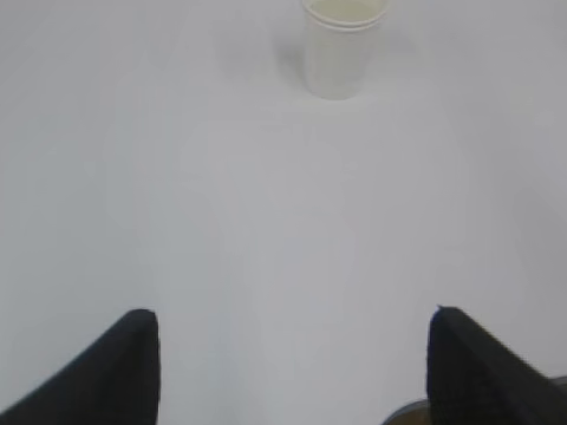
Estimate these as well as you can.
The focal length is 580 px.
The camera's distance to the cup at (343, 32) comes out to 42.0 centimeters.
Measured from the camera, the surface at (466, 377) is 10.0 centimeters away.
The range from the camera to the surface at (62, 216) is 40.4 centimeters.
